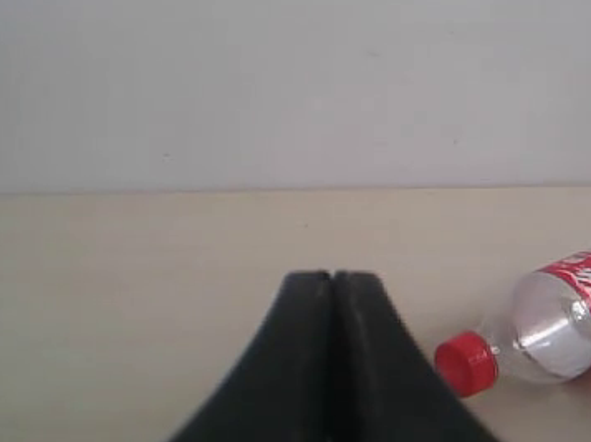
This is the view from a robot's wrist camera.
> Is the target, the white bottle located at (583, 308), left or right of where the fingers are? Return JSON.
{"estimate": "right"}
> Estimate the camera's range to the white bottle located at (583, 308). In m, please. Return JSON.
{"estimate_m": 0.457}
